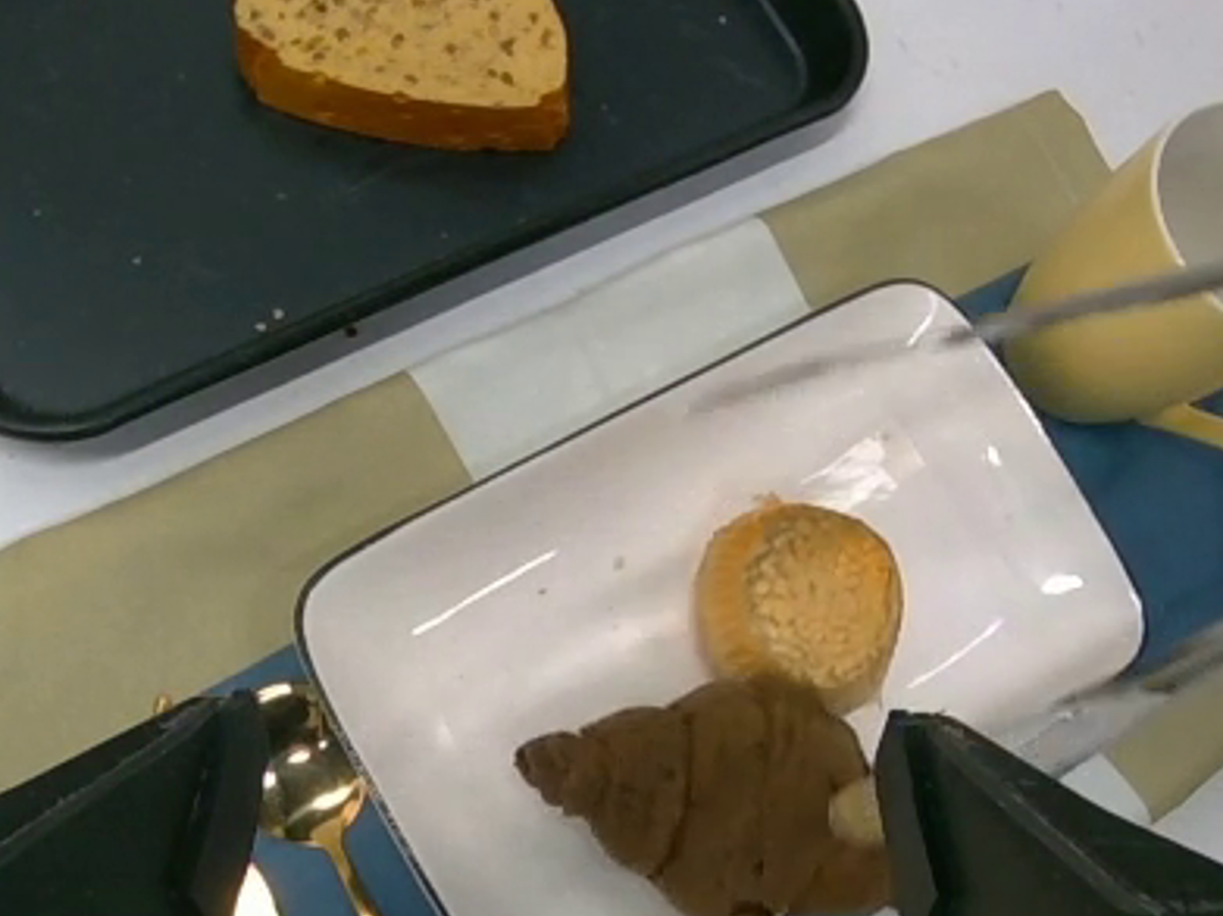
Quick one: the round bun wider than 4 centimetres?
yes
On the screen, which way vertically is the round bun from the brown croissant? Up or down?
up
